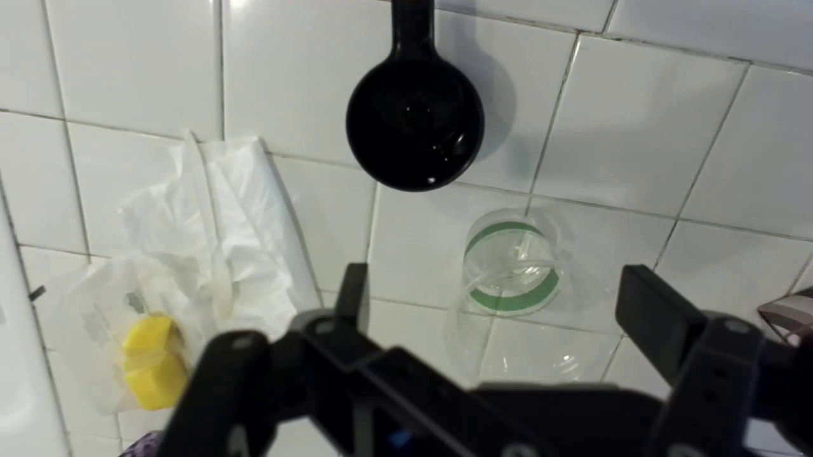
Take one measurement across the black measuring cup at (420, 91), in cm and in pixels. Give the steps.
Real size ≈ 7.0 cm
Edge pixels: (345, 127), (462, 72)
Apparent size = √((462 - 345)² + (127 - 72)²) = 129 px
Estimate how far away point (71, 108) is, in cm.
32.5
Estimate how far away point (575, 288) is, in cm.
37.7
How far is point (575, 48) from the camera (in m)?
0.295
